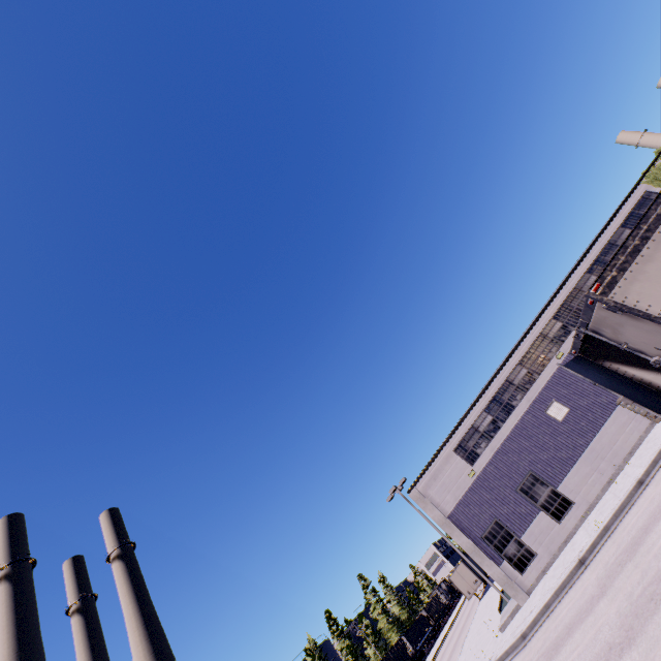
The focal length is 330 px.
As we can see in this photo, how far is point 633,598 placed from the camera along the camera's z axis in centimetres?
877

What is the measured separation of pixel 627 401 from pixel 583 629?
33.7ft

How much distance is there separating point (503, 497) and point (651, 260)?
2025 centimetres

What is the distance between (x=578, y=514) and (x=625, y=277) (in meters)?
20.1

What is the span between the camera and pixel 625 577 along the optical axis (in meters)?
9.98

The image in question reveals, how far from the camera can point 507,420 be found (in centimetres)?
2127

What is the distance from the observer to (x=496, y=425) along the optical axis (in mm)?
21609

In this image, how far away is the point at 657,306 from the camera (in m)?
3.93

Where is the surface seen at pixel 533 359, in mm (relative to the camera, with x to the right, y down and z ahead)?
(13509, 1959, 22000)

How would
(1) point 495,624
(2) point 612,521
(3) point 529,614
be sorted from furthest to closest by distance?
(1) point 495,624, (3) point 529,614, (2) point 612,521

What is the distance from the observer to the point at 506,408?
21688 mm

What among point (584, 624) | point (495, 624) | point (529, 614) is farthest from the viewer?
point (495, 624)

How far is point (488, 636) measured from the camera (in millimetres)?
20656

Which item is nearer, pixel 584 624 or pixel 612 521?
pixel 584 624

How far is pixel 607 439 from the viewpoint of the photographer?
18.6 meters

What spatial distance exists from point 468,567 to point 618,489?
29.2m

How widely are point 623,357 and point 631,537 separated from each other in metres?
10.2

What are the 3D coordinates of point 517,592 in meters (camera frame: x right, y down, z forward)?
(10.16, 14.19, 17.91)

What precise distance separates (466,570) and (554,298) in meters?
33.3

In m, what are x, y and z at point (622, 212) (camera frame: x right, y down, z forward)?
(19.99, -8.10, 22.64)

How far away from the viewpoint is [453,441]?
22.3m

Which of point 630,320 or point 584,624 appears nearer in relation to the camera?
point 630,320
